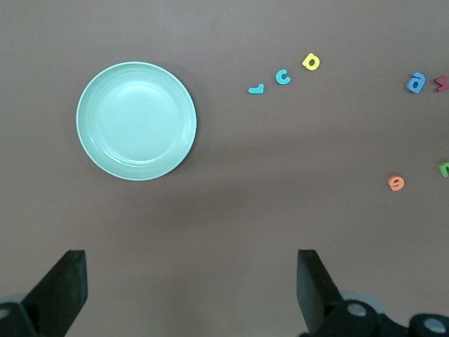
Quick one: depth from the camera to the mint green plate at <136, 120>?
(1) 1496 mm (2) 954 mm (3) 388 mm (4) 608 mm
4
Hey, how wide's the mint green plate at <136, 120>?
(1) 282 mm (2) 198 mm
2
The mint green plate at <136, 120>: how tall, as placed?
19 mm
